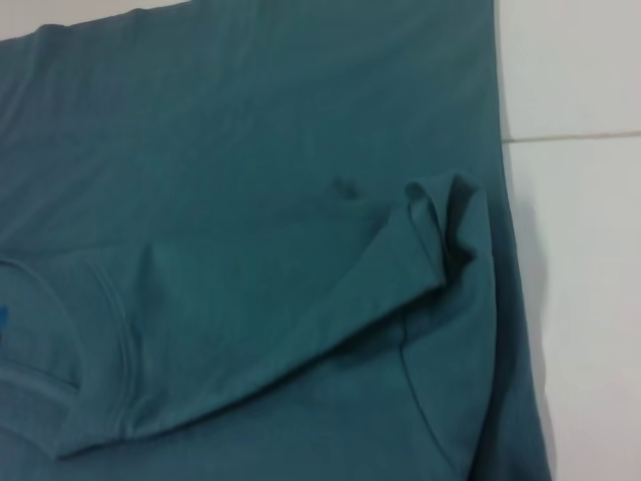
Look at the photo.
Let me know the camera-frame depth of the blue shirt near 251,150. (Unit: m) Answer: 0.369
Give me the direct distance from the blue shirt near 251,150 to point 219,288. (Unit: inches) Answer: 3.9
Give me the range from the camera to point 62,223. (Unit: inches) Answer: 14.7
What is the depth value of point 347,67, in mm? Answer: 392
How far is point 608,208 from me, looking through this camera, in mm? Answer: 285
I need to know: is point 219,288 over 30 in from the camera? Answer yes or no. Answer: No.
